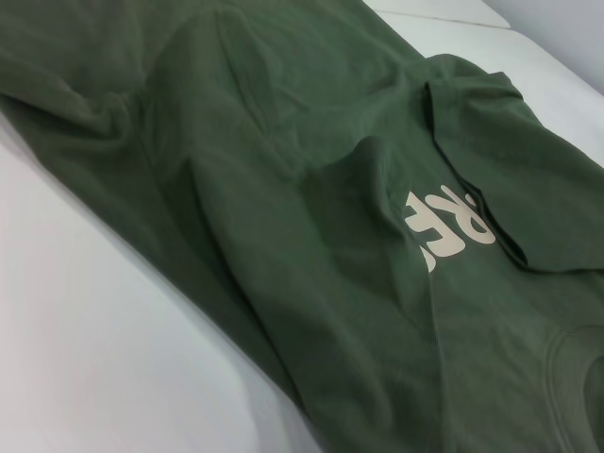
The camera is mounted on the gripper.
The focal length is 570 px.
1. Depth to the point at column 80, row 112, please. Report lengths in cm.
27.3 cm.
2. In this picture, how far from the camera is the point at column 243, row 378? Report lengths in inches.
8.5 in.
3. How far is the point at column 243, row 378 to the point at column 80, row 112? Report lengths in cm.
14.9 cm.
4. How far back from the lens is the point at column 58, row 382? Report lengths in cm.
18.5 cm.
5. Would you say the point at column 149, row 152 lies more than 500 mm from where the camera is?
No.
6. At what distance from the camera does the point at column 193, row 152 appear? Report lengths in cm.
26.6 cm.
